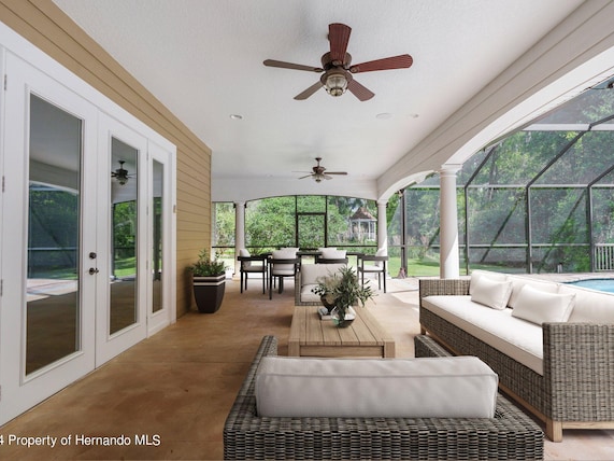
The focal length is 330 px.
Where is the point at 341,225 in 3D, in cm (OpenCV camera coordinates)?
(105, -15, 1012)

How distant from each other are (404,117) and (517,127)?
1432mm

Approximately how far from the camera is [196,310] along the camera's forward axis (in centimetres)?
539

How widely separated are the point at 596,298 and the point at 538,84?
1845 millimetres

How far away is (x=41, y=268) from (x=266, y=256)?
15.7ft

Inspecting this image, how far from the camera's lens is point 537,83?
2.91 meters

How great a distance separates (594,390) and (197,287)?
463 centimetres

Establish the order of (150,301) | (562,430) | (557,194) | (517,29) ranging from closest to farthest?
(562,430) < (517,29) < (150,301) < (557,194)

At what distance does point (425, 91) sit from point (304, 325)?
2977mm

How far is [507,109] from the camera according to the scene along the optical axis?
3358mm

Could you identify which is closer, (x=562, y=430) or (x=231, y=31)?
(x=562, y=430)

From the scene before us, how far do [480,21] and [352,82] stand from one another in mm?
1067

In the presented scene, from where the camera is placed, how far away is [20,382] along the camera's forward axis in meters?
2.26

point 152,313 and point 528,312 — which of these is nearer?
point 528,312

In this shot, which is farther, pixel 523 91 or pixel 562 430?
pixel 523 91

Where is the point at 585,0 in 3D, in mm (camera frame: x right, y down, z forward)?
(1972, -1625, 2344)

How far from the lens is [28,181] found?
234 cm

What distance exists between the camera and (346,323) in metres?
2.86

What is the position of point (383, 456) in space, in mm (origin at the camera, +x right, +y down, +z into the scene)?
(202, 597, 879)

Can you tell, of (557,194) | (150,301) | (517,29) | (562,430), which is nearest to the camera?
(562,430)

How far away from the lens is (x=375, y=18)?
2.59 m

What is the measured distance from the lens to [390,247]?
9988 millimetres

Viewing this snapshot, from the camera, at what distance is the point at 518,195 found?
8.63 meters
